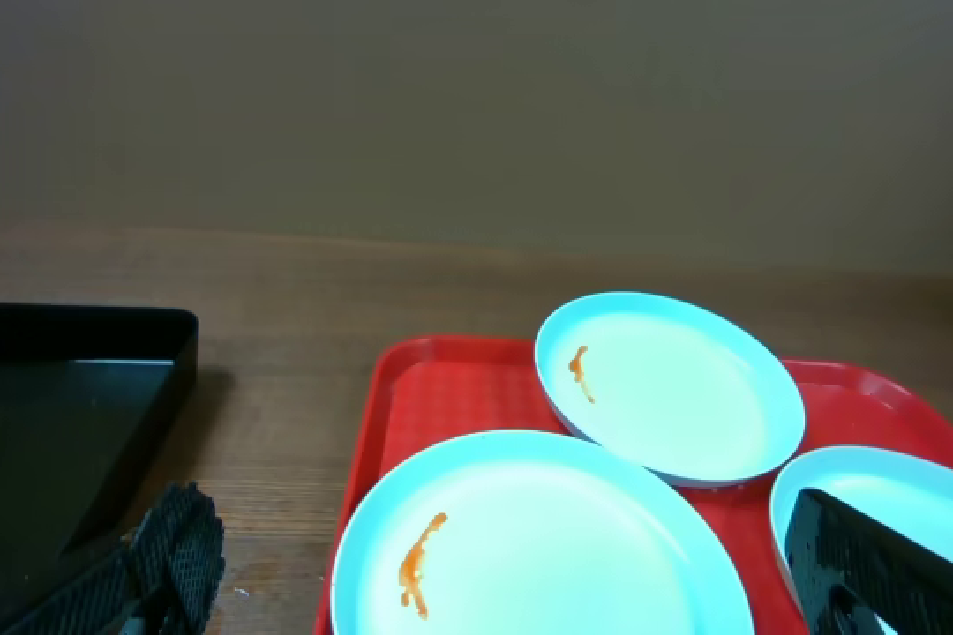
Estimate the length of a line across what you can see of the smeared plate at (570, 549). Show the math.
Physical size ≈ 18.1 cm
Opposite edges: (345, 532), (712, 532)
Size in the image = 712 - 345 = 367 px
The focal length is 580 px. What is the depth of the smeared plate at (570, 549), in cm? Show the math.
Depth = focal length * physical size / size in the image = 580 * 18.1 / 367 = 28.6 cm
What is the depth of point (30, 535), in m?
0.267
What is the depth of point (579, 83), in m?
0.555
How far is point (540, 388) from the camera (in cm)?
41.2
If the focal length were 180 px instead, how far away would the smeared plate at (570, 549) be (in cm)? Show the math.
Depth = focal length * physical size / size in the image = 180 * 18.1 / 367 = 8.9 cm
